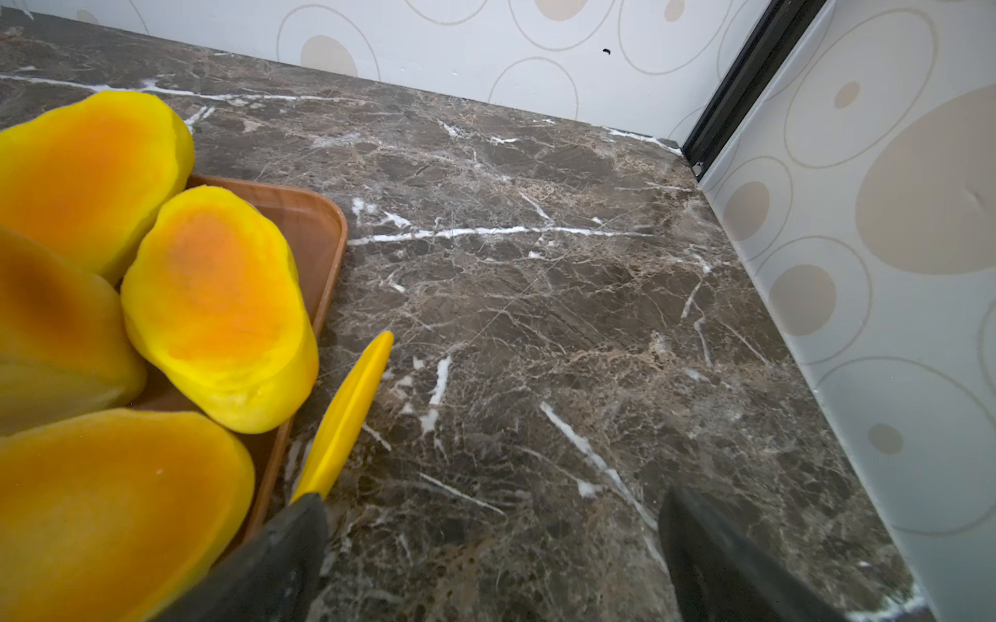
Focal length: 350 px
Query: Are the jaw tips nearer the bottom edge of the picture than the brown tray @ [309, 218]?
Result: Yes.
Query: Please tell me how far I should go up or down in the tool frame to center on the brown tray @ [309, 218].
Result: Move 3.7 cm up.
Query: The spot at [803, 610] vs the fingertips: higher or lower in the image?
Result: In the image, the spot at [803, 610] appears lower than the fingertips.
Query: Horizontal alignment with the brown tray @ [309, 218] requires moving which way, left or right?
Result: Easy: left.
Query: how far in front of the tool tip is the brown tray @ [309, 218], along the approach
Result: About 15.7 cm.
